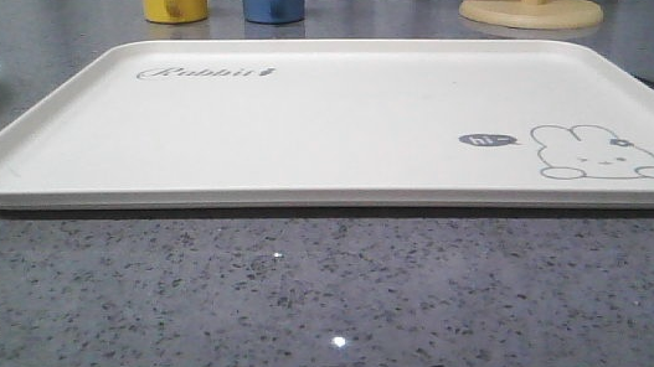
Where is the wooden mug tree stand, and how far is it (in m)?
(535, 9), 0.663 m
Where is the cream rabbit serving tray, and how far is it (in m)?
(644, 145), 0.343 m
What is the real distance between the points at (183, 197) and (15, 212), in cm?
7.7
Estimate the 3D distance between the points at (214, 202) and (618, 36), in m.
0.695
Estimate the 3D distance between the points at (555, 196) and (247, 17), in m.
0.451
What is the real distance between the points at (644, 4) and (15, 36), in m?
0.808
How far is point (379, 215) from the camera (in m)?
0.273
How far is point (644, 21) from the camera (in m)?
0.783
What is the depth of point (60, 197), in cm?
26.4
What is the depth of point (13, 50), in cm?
79.8
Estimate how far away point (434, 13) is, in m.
0.800
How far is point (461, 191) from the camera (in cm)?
26.2
